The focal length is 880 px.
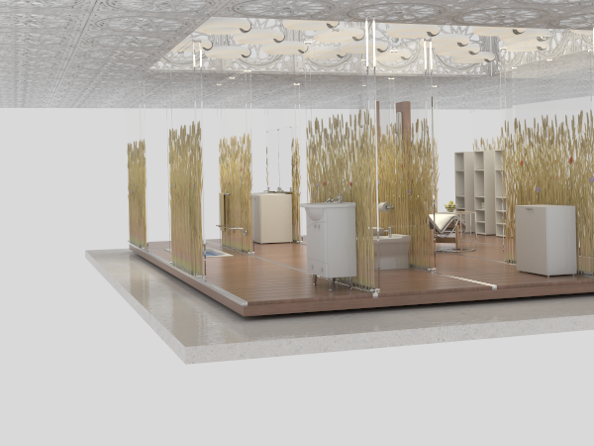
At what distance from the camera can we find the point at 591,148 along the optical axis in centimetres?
896

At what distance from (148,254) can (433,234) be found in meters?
5.07

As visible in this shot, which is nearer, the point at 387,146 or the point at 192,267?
the point at 192,267

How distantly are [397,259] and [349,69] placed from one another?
270 centimetres

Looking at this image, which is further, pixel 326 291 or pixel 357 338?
pixel 326 291

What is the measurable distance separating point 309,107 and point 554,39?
2.76 metres

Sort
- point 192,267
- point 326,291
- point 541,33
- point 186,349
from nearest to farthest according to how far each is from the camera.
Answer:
point 186,349
point 326,291
point 192,267
point 541,33

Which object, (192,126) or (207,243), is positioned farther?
(207,243)

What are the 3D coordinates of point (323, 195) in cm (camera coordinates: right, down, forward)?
(28, -29, 933)

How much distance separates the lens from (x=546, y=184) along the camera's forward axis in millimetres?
9738

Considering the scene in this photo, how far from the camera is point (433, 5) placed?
28.8 feet

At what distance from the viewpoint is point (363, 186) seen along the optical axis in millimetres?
8235

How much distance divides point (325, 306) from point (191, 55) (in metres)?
3.31

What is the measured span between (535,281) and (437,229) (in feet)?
11.1

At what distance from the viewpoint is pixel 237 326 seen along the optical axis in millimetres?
7522

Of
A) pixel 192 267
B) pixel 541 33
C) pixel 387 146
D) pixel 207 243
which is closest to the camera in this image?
pixel 192 267

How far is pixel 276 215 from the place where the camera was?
14402 millimetres

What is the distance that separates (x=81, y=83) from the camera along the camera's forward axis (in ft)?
50.2

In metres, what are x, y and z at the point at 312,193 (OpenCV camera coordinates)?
(0.17, -0.32, 9.67)

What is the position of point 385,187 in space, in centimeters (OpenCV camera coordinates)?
(110, -44, 1085)

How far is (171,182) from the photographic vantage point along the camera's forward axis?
35.9 ft

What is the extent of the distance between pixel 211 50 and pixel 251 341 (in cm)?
751

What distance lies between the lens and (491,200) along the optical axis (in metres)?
15.3
